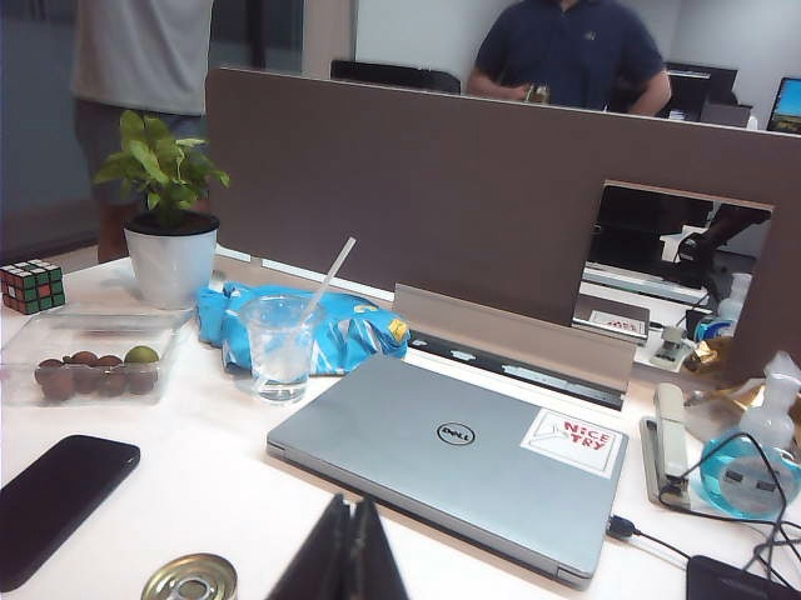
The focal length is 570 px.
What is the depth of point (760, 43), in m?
3.42
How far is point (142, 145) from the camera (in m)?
0.77
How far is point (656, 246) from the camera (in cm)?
76.4
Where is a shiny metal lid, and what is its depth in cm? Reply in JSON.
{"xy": [189, 579], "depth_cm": 34.8}
